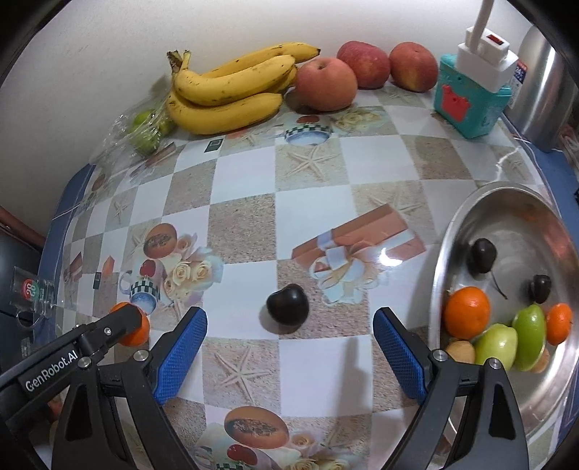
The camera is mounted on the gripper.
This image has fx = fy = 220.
Hey, how wide's the dark cherry seen at (288, 306)? [cm] Tell me briefly.
I'd put it at 2.6 cm.
How far is the dark cherry seen at (288, 306) from me, looking through this camera? [cm] Tell me briefly.
The depth is 13.6 cm.
